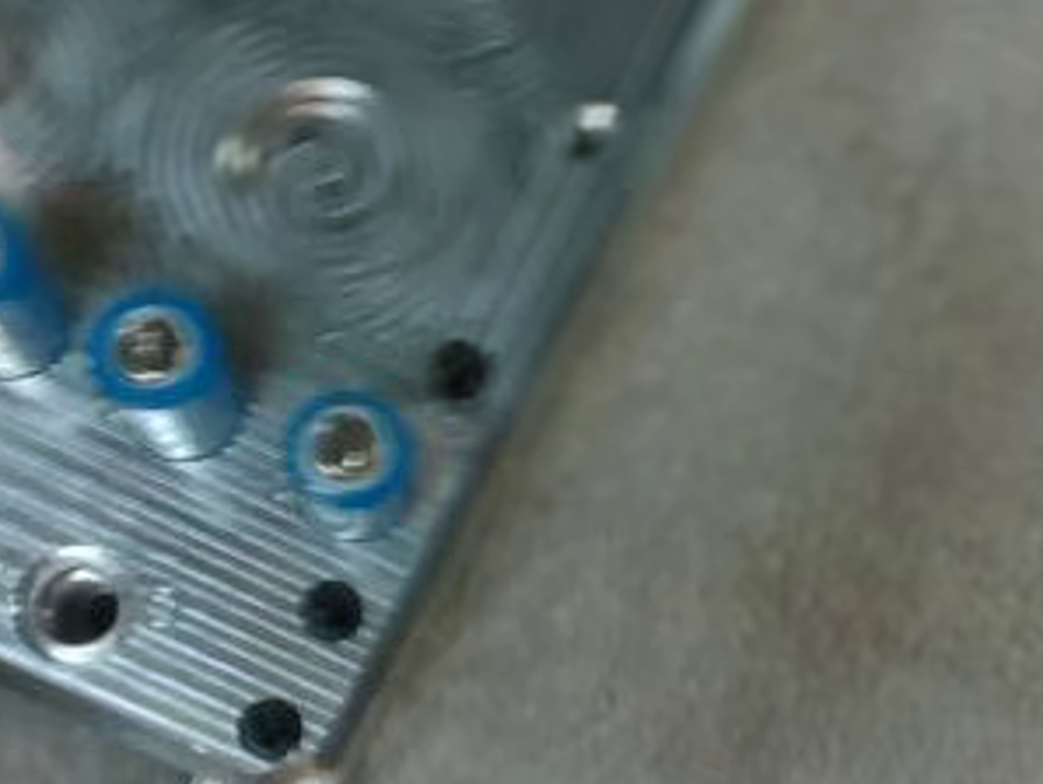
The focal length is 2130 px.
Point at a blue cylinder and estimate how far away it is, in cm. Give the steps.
Position in the image: (162, 365)
Edge pixels: (113, 402), (226, 346)
Size in pixels = √((226 − 113)² + (402 − 346)²) = 126 px
Real size ≈ 1.8 cm
Distance = focal length × real size ÷ size in pixels = 2130 × 1.8 ÷ 126 = 30.4 cm
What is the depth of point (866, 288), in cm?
43.6
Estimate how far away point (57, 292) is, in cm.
34.2
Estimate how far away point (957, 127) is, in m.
0.443
